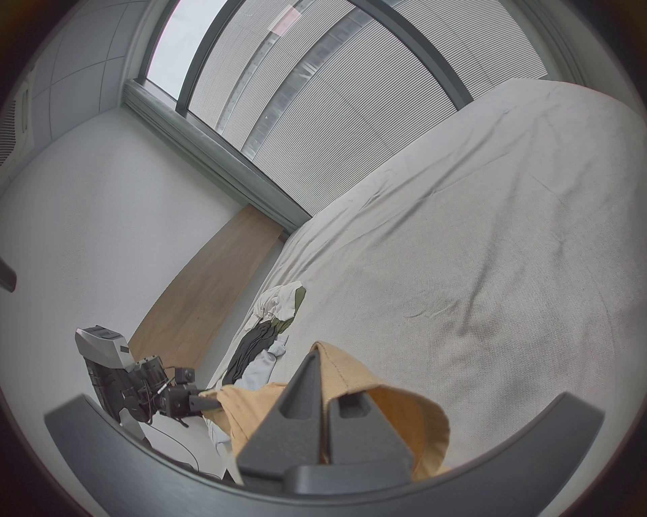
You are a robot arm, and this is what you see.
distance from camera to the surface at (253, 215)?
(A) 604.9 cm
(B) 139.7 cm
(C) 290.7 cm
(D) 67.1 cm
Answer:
B
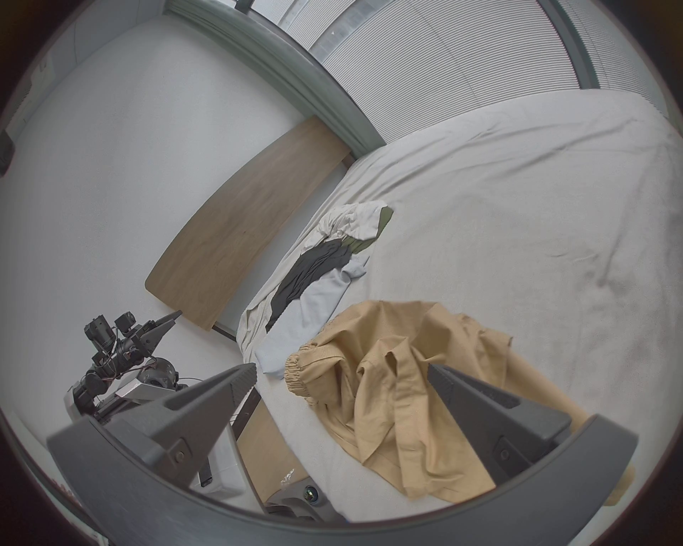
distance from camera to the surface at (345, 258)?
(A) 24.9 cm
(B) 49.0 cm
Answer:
B
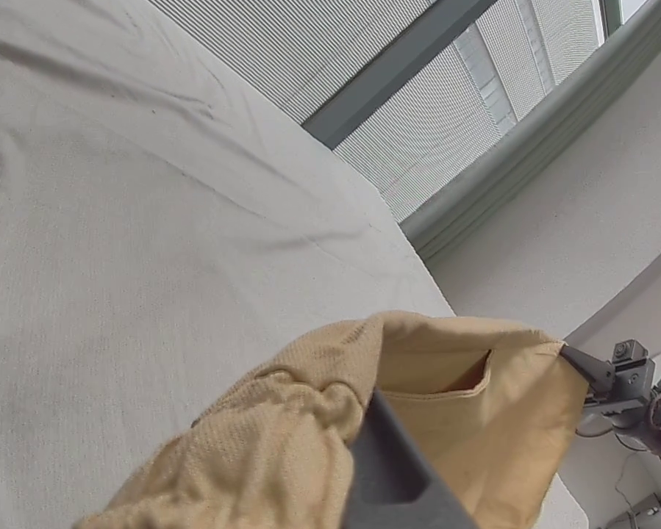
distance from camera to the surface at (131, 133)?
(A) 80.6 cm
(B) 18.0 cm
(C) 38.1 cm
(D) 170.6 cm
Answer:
C
